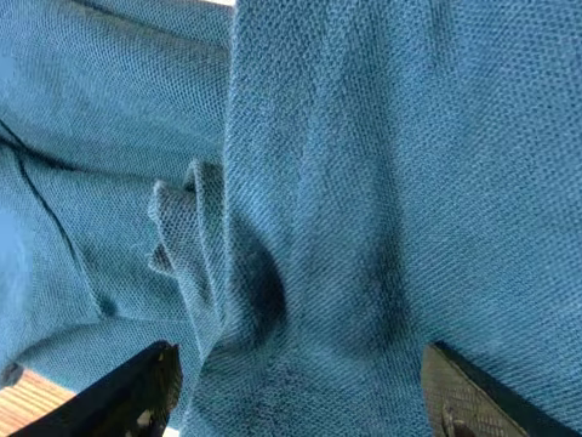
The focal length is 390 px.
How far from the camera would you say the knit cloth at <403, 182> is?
8.9 cm

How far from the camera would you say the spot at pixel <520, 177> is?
7.5 cm

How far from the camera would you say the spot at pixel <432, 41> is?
7.6 cm

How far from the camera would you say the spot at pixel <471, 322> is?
9.0 cm

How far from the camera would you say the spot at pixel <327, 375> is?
10.6 cm

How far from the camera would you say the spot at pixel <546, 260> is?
7.7 cm

